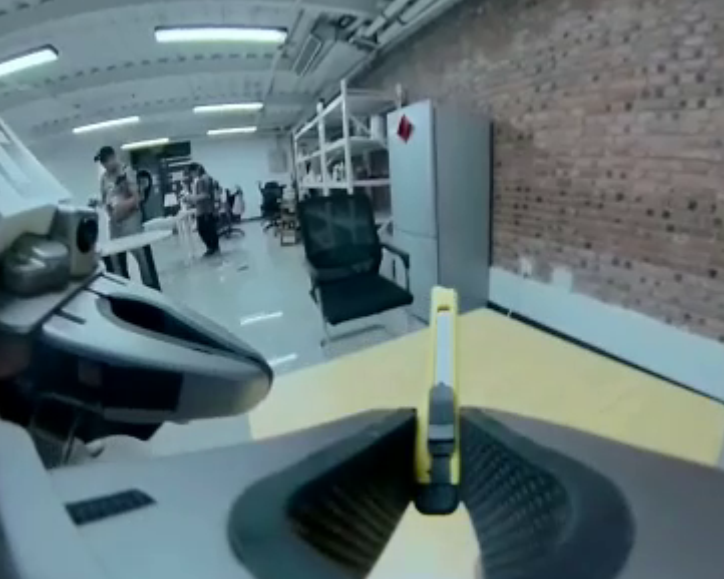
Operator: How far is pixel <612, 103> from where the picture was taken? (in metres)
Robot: roughly 1.0m
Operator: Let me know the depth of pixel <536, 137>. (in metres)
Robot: roughly 1.5m
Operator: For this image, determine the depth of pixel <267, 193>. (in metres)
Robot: roughly 5.3m
